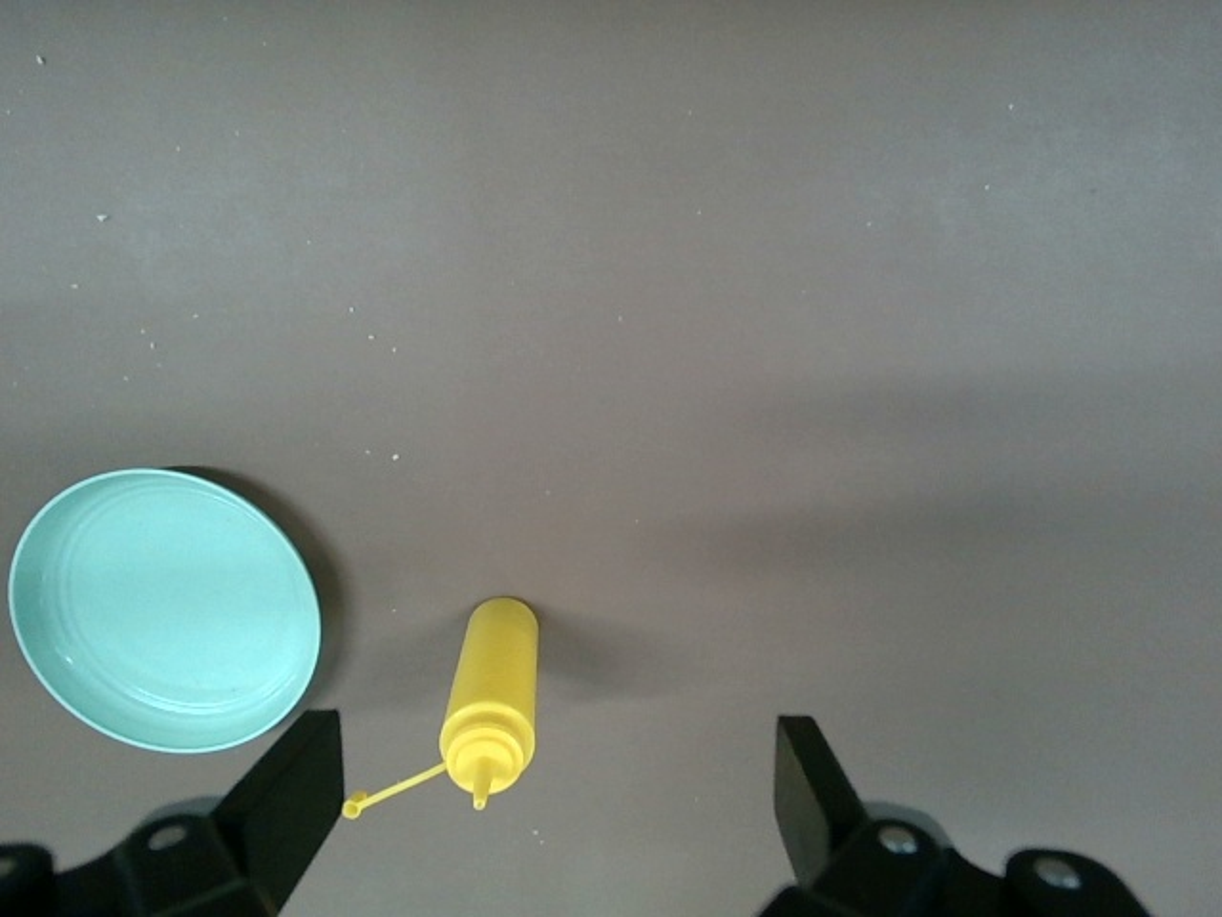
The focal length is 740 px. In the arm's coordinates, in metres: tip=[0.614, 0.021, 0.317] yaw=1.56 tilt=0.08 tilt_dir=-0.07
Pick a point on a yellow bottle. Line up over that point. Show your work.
Yellow bottle: pixel (485, 740)
Spot straight below the gripper: (596, 456)
Gap right in the picture ≈ -0.052 m
Gap up in the picture ≈ -0.110 m
Picture right, in the arm's axes = (cos(yaw), sin(yaw)) = (cos(1.56), sin(1.56)) = (0.011, 1.000)
Picture up, in the arm's axes = (-sin(yaw), cos(yaw)) = (-1.000, 0.011)
Move = gap right × picture right + gap up × picture up = -0.052 × (0.011, 1.000) + (-0.110) × (-1.000, 0.011) = (0.109, -0.053) m
Target = tip + move = (0.614, 0.021) + (0.109, -0.053) = (0.723, -0.032) m
Distance to move = √(0.109² + (-0.053)²) = 0.121 m
Lined up before the move (within 0.02 m)? 0.121 ≥ 0.02, so no
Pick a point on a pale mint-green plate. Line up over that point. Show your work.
Pale mint-green plate: pixel (163, 602)
Spot straight below the gripper: (596, 456)
Gap right in the picture ≈ -0.295 m
Gap up in the picture ≈ -0.097 m
Picture right, in the arm's axes = (cos(yaw), sin(yaw)) = (cos(1.56), sin(1.56)) = (0.011, 1.000)
Picture up, in the arm's axes = (-sin(yaw), cos(yaw)) = (-1.000, 0.011)
Move = gap right × picture right + gap up × picture up = -0.295 × (0.011, 1.000) + (-0.097) × (-1.000, 0.011) = (0.094, -0.296) m
Target = tip + move = (0.614, 0.021) + (0.094, -0.296) = (0.708, -0.275) m
Distance to move = √(0.094² + (-0.296)²) = 0.311 m
Lined up before the move (within 0.02 m)? 0.311 ≥ 0.02, so no
